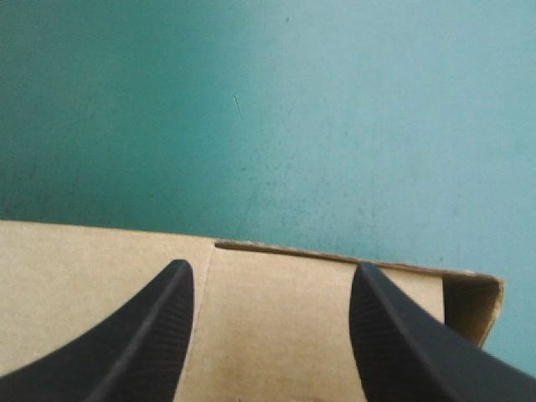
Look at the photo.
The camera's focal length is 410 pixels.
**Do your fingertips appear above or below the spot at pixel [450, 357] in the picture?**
above

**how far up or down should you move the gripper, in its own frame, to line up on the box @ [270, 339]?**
down by 0.044 m

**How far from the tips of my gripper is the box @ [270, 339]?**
0.053 m

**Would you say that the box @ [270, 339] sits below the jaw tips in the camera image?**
yes

